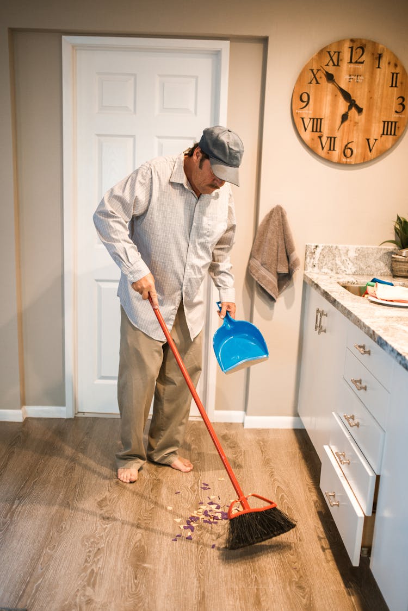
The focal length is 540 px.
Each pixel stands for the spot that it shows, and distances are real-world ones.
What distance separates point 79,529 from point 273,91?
2.10 m

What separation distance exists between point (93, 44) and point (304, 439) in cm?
224

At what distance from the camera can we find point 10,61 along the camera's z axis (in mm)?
2566

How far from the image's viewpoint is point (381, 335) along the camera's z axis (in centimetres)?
158

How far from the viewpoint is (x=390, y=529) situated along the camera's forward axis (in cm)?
148

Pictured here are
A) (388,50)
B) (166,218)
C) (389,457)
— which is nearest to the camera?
(389,457)

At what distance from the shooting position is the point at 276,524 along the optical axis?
1.82 metres

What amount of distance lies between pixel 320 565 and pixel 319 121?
6.37ft

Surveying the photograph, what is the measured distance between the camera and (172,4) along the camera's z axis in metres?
2.50

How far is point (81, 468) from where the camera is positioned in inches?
95.5

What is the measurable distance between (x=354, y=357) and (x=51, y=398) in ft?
5.82

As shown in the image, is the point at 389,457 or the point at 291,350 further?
the point at 291,350

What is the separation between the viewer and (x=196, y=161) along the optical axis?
1.99 metres

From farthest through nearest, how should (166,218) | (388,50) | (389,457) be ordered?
1. (388,50)
2. (166,218)
3. (389,457)

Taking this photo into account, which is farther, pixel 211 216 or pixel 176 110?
pixel 176 110

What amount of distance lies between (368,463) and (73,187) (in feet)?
6.33

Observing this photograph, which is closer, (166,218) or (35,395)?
(166,218)

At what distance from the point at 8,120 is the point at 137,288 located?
4.11ft

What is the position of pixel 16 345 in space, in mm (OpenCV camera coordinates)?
(-992, 212, 2832)

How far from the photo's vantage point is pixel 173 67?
2.65 meters

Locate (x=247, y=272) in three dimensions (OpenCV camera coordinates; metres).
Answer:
(0.23, -0.17, 2.81)

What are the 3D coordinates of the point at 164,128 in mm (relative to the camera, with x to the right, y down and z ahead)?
(-202, -895, 2707)

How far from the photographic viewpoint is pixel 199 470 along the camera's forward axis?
2439 mm
